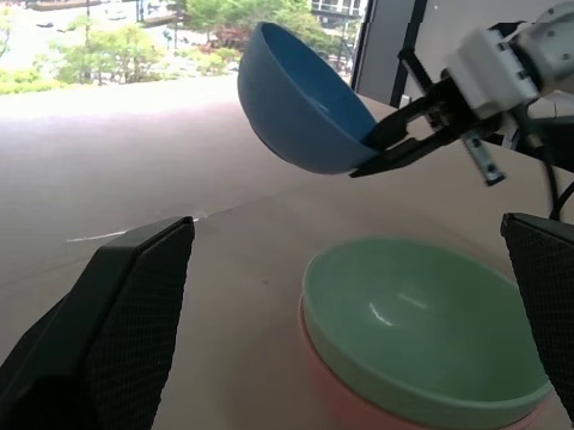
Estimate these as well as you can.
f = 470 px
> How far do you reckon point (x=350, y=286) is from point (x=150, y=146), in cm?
roughly 31.6 cm
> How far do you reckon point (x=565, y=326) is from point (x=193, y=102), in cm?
roughly 64.6 cm
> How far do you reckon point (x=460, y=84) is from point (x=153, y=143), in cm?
roughly 35.0 cm
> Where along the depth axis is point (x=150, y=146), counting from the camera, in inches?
roughly 20.7 in
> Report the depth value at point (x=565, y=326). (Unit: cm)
roughly 7.8 cm
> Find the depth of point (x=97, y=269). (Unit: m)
roughly 0.074 m
